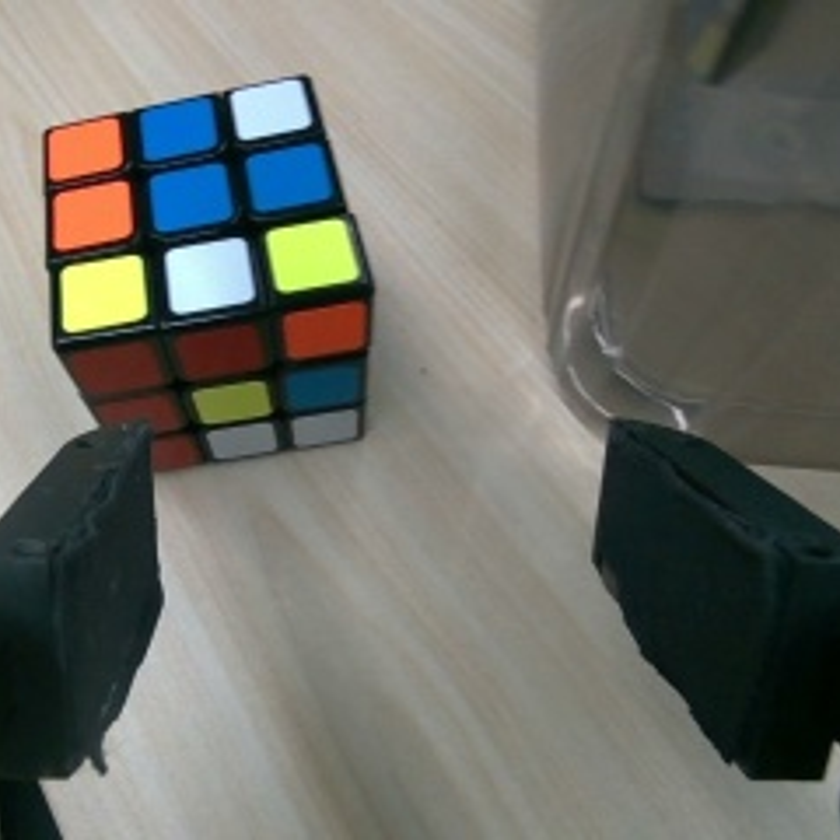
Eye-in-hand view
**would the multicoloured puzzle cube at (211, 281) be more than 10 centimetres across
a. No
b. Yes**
a.

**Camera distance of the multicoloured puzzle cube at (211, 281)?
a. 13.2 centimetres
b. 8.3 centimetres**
a.

